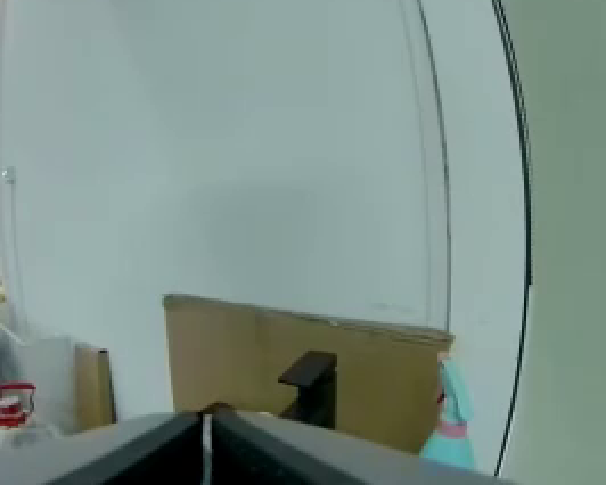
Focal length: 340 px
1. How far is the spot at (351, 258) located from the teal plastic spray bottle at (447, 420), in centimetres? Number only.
27.1
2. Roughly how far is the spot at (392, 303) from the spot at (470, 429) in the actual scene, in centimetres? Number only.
21.1
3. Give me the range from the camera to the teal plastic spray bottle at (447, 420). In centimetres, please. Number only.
34.1
